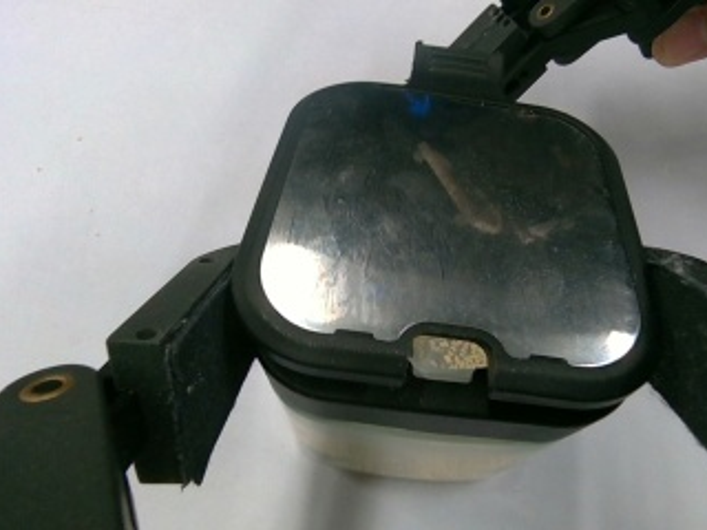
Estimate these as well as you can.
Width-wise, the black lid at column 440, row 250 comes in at 6.9 cm.
